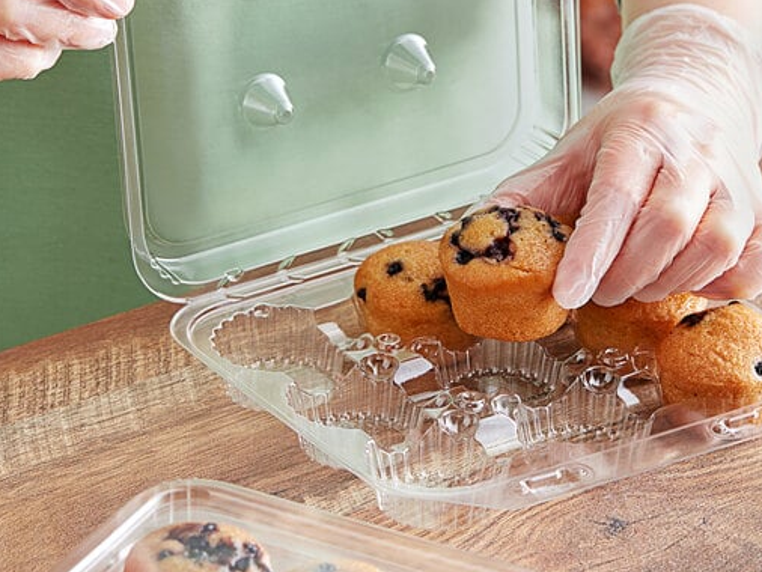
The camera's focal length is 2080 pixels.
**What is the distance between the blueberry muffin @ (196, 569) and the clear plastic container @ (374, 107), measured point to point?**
25.9 centimeters.

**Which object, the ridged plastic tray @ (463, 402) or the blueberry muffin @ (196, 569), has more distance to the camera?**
The ridged plastic tray.

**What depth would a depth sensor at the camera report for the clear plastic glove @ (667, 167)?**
73.4 centimeters.

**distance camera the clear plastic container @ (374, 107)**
80.2 centimeters.

